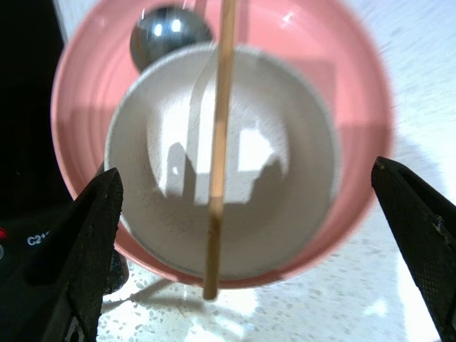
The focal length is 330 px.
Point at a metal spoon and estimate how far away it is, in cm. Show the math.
Position in the image: (170, 28)
Edges: (130, 47), (200, 17)
Apparent size = sqrt((200 - 130)**2 + (47 - 17)**2) = 76 px
Real size ~ 4.7 cm
Depth = focal length * real size / apparent size = 330 * 4.7 / 76 = 20.4 cm
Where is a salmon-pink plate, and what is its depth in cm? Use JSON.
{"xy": [309, 32], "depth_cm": 21.1}
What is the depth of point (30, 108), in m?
0.207
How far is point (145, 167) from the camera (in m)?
0.197
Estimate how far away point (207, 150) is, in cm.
21.0
